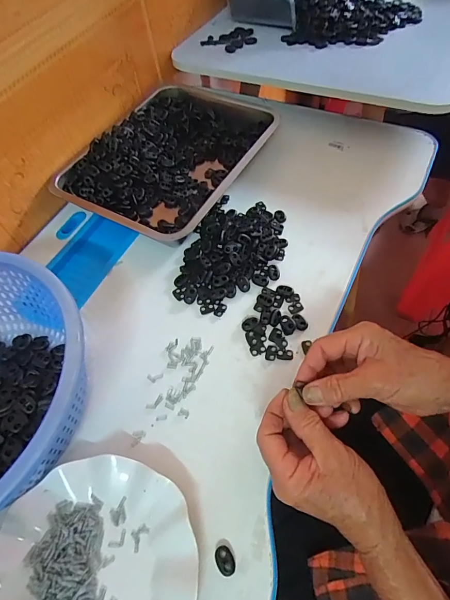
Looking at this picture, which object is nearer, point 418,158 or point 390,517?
point 390,517

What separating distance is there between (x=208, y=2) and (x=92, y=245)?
510mm

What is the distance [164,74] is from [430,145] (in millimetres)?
481

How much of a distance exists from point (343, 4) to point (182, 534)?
0.83 metres

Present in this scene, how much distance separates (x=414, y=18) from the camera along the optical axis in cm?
66.6

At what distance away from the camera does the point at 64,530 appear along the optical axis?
0.32 meters

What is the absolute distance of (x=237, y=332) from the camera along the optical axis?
0.42 m

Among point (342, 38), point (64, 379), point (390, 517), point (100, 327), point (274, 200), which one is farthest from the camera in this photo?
point (342, 38)

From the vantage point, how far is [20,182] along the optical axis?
486 mm

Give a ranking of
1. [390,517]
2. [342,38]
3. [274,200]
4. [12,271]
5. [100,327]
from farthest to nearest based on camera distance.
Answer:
[342,38] > [274,200] > [100,327] > [12,271] > [390,517]

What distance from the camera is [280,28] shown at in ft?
2.16

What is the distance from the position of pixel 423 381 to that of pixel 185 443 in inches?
9.01

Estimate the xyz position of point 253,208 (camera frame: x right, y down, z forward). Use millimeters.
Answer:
(41, -132, 519)

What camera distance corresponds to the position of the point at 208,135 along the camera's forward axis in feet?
1.98

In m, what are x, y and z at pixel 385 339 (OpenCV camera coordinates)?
(0.135, 0.033, 0.301)

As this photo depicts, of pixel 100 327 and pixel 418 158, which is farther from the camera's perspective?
pixel 418 158

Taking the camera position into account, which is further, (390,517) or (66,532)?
(66,532)

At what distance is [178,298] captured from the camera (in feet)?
1.49

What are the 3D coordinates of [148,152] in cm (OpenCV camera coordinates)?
(-12.1, -23.3, 56.7)

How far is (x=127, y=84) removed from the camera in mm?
585

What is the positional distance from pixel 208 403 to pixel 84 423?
0.438 feet

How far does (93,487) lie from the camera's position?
1.117 ft

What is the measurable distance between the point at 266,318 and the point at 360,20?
574 mm
